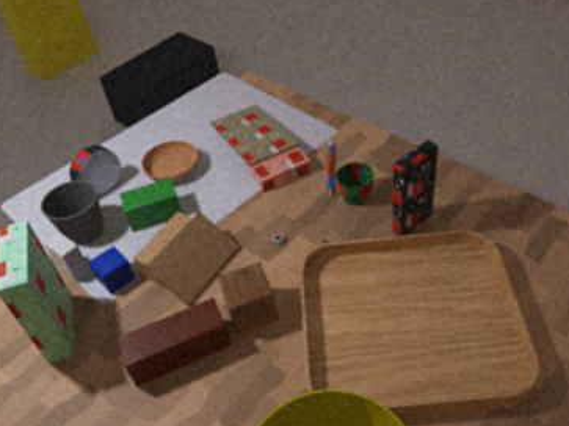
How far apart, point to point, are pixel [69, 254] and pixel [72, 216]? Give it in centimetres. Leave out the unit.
6
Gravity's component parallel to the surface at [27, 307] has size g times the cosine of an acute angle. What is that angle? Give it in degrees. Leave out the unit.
0
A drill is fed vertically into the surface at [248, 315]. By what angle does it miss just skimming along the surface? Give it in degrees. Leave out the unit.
0
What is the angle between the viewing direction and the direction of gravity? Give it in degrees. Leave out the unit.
45
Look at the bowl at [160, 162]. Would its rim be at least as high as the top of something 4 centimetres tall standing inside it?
nope
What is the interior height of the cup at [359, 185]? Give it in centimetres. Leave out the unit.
5
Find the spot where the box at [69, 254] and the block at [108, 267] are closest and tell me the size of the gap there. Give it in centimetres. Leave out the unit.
2
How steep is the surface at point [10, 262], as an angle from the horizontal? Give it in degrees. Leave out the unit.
0
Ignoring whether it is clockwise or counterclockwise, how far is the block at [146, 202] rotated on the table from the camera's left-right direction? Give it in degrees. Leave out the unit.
20
